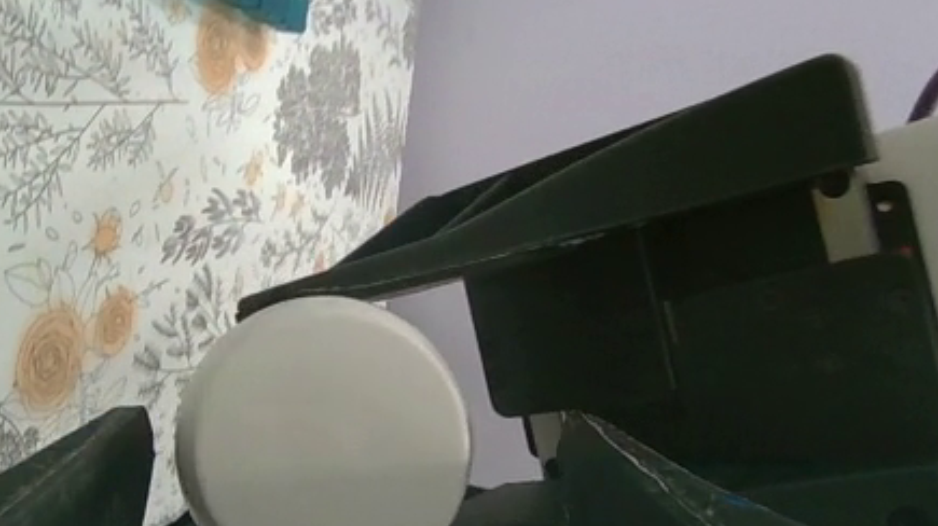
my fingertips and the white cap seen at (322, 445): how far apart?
3.0 centimetres
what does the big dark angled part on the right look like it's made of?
probably plastic
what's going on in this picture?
a round white cap-like object sits near dark gripper parts, with a floral-patterned surface on the left and a plain pale purple area behind.
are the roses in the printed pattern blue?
no, they're orange
